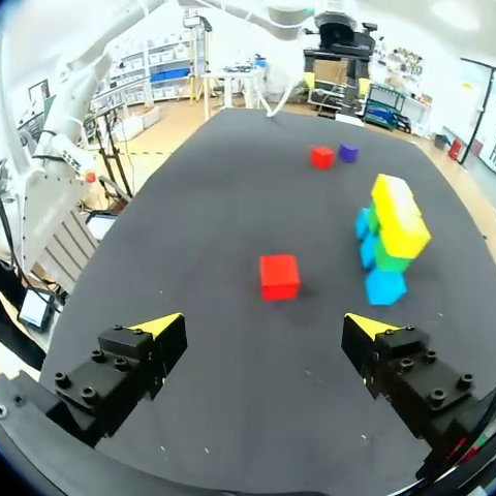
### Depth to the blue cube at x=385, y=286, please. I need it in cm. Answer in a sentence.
The distance between the lens and the blue cube at x=385, y=286 is 18.5 centimetres.

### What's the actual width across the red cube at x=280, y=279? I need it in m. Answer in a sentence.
The span of the red cube at x=280, y=279 from edge to edge is 0.033 metres.

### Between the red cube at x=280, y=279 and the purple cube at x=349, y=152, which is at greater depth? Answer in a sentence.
Of the red cube at x=280, y=279 and the purple cube at x=349, y=152, the more remote from the camera is the purple cube.

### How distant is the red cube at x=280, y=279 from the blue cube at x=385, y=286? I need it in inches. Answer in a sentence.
Between the blue cube at x=385, y=286 and the red cube at x=280, y=279, the distance is 4.0 inches.

